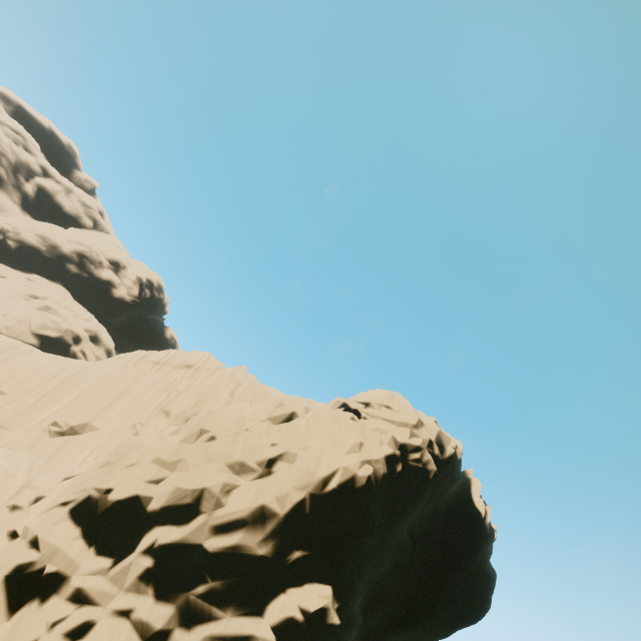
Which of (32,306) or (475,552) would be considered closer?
(475,552)

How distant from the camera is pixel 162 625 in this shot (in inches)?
396

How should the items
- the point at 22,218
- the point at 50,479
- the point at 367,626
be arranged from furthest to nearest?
the point at 22,218 → the point at 50,479 → the point at 367,626

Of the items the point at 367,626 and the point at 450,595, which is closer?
the point at 367,626

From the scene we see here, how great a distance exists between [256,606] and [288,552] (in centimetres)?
174

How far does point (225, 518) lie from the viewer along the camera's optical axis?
11.5 m

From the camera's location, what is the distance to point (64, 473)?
13.8 meters

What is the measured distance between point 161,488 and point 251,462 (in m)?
3.48

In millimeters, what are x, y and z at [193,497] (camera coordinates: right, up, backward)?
(-4704, -6563, -11898)

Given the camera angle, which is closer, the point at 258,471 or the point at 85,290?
the point at 258,471

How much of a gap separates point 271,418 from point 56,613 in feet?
31.9

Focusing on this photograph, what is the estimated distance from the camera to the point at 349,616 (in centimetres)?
1103

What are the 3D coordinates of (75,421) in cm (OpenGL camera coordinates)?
(-1525, -627, -1995)

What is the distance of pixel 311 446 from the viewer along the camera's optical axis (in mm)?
14266

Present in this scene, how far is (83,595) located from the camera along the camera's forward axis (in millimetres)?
10477

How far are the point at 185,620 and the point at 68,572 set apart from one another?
4333mm

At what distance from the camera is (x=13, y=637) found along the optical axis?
9461 millimetres

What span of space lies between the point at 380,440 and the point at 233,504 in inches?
279

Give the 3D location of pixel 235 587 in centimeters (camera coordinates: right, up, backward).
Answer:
(-282, -889, -1068)

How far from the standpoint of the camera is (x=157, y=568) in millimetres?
11008

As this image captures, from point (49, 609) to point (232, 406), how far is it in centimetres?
953

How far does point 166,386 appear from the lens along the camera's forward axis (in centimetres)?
2625

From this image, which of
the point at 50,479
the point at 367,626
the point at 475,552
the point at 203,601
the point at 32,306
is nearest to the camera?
the point at 203,601
